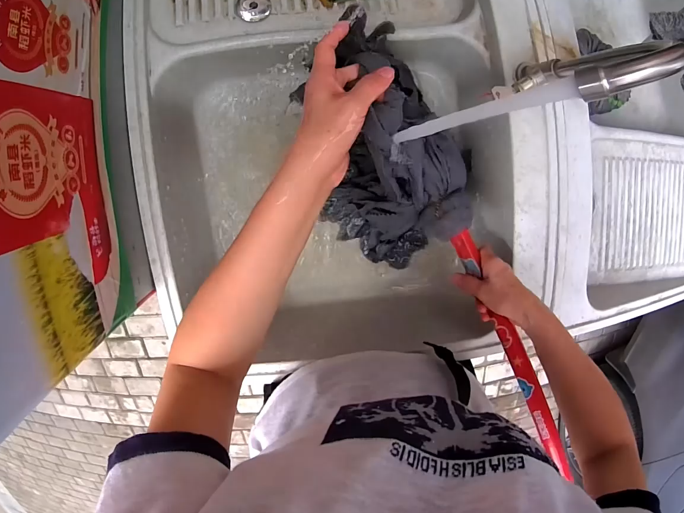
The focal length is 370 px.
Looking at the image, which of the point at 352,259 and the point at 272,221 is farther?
the point at 352,259

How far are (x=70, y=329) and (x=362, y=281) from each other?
0.484 meters

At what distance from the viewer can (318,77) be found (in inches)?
10.73

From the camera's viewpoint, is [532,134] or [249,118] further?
[249,118]

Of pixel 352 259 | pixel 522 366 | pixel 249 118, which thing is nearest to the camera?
pixel 522 366

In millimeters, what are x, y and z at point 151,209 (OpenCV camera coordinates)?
(-238, -60, 413)

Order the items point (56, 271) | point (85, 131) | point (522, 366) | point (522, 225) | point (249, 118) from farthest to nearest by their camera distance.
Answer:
point (249, 118), point (522, 225), point (522, 366), point (85, 131), point (56, 271)

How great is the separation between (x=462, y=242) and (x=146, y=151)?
42.1 cm

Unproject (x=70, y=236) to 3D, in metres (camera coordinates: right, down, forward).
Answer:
(-0.247, -0.018, 0.267)

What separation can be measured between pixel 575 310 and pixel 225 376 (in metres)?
0.530

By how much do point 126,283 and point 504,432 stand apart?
40.0 centimetres

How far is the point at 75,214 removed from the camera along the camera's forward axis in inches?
10.86

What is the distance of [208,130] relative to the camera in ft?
1.773

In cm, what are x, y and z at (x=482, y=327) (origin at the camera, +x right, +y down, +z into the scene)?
(21.2, 10.6, 51.5)

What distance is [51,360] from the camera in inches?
8.53

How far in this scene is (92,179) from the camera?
30.5cm

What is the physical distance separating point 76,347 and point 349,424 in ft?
0.810

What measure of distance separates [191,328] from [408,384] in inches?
8.78

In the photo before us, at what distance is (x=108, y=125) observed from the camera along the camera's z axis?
1.091 feet

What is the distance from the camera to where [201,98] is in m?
0.515

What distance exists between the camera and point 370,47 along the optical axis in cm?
39.4

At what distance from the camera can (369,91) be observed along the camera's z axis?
0.864 ft
